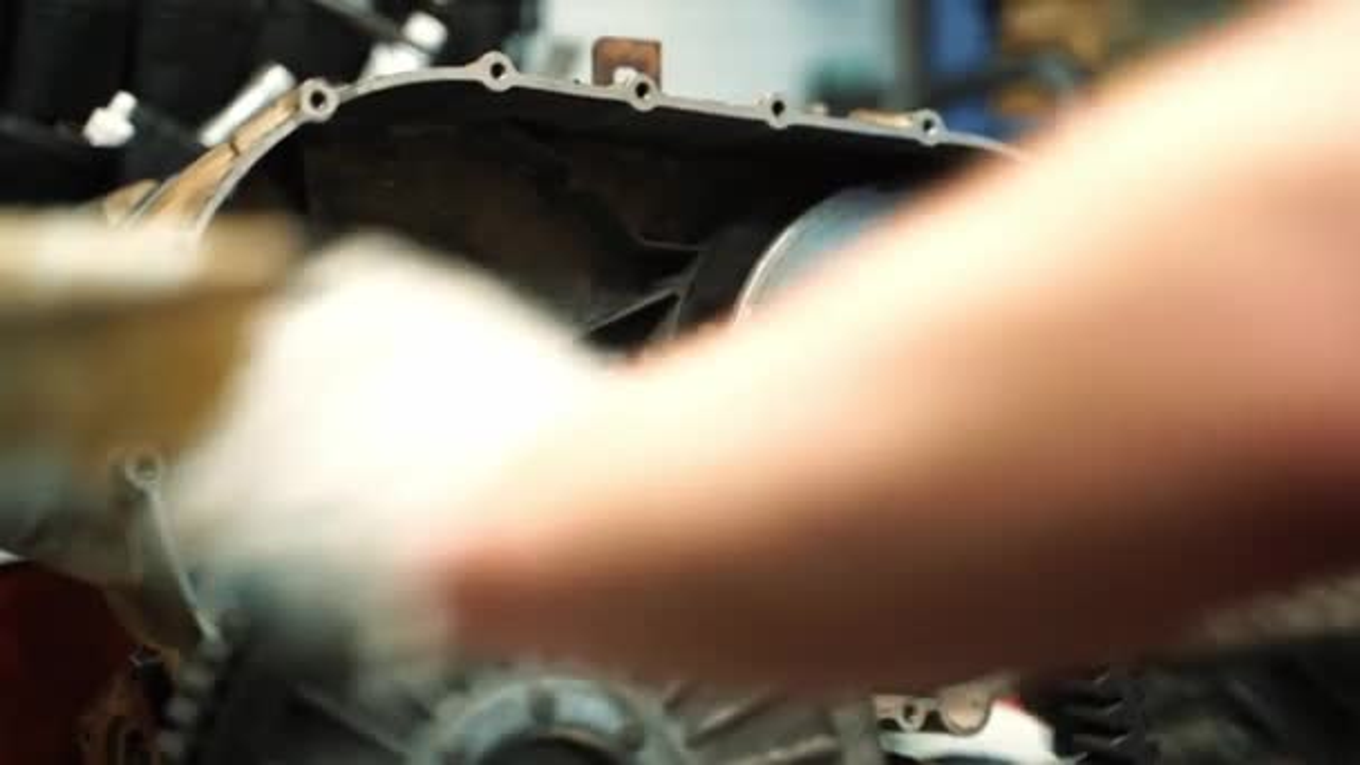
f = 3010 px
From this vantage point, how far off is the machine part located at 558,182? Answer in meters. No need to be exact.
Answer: Looks like 1.21 meters.
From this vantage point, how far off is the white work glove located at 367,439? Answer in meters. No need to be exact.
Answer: Looks like 0.82 meters.
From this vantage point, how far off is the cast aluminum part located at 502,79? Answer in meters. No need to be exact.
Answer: Looks like 1.11 meters.
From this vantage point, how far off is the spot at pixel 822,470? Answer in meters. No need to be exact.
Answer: Looks like 0.71 meters.
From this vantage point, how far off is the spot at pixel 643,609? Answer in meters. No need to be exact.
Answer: Looks like 0.74 meters.
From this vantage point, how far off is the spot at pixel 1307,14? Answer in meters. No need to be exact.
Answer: Looks like 0.69 meters.
